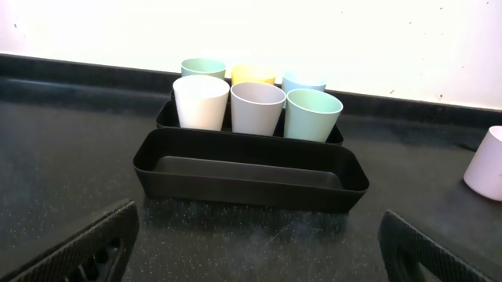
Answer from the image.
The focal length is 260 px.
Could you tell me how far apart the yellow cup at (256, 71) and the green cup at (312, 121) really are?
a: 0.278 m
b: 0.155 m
b
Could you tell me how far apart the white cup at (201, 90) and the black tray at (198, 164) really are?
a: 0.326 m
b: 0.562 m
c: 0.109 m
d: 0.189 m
c
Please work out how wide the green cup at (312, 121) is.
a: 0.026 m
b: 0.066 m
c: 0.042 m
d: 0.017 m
b
